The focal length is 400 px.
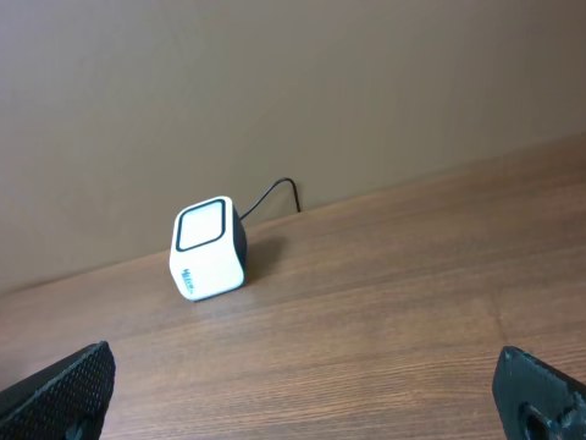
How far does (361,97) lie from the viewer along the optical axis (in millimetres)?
556

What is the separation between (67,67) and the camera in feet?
1.904

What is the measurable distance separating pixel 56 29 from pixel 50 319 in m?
0.433

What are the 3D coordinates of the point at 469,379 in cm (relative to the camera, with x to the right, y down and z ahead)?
(12.8, 11.6, 28.3)

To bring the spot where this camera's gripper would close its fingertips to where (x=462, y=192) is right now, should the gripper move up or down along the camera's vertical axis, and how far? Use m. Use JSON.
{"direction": "up", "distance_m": 0.071}

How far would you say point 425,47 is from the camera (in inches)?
20.30

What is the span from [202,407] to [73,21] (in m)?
0.530

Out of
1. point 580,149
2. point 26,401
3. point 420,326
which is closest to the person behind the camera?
point 26,401

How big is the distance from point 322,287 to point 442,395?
188mm

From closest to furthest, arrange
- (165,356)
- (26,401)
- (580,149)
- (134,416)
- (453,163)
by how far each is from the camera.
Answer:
(26,401)
(134,416)
(165,356)
(580,149)
(453,163)

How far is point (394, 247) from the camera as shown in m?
0.463

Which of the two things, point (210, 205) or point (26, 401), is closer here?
point (26, 401)

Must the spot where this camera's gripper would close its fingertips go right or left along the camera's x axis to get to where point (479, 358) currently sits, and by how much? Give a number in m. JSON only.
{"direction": "right", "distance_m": 0.138}

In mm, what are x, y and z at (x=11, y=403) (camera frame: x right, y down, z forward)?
(-46, 30, 66)

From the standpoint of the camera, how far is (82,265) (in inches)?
30.01

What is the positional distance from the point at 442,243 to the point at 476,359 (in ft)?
0.540

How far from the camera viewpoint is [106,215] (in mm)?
700

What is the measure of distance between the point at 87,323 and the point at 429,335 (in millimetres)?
478

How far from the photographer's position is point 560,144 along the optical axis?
0.534 m

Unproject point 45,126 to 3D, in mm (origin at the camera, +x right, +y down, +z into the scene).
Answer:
(-389, -147, 630)

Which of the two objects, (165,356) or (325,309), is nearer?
(325,309)

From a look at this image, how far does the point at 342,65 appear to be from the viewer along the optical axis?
0.538 meters

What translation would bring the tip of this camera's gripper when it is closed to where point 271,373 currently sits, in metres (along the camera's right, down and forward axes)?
(-0.021, 0.104, 0.264)

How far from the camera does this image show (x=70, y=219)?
0.712 meters

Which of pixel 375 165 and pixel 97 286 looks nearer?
pixel 375 165

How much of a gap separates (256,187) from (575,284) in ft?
1.466

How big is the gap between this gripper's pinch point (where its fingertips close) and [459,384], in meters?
0.237
